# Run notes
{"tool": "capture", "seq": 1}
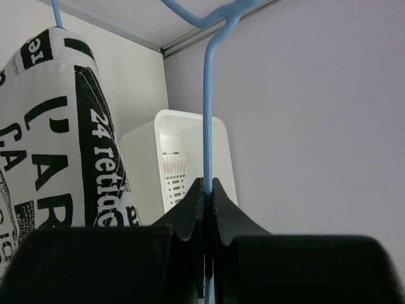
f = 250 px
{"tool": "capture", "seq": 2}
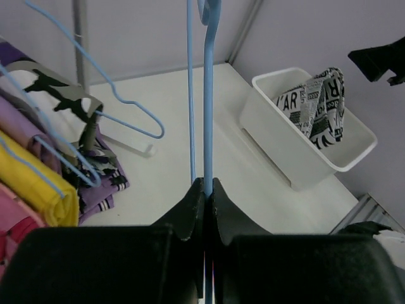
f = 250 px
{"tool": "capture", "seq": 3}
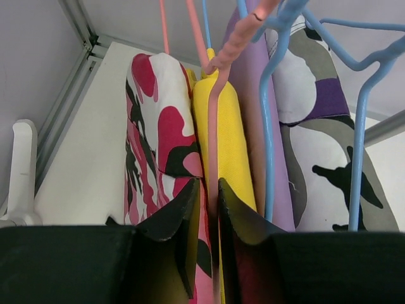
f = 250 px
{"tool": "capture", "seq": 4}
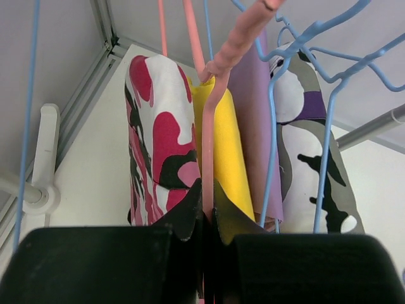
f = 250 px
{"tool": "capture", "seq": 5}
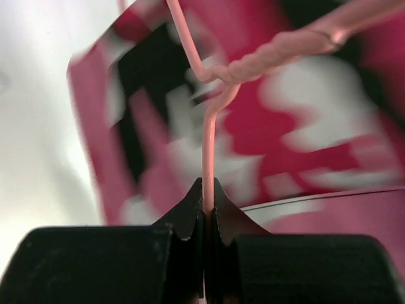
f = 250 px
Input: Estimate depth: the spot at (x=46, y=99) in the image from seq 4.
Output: ~48.2 centimeters
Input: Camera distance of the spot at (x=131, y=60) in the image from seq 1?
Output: ~68.5 centimeters
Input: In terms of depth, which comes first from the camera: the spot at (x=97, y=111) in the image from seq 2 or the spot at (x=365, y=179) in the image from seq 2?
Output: the spot at (x=97, y=111) in the image from seq 2
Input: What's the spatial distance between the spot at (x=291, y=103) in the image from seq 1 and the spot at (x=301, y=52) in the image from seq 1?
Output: ~12.5 centimeters
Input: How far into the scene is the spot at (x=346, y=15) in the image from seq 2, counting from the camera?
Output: ~70.5 centimeters
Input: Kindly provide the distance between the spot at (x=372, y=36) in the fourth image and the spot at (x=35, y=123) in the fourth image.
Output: ~63.7 centimeters
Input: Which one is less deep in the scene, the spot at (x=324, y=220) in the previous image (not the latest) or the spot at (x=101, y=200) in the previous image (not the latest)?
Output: the spot at (x=324, y=220) in the previous image (not the latest)
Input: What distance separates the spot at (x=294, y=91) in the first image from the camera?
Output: ~61.1 centimeters
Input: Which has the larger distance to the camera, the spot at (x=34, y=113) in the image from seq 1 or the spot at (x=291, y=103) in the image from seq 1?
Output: the spot at (x=291, y=103) in the image from seq 1
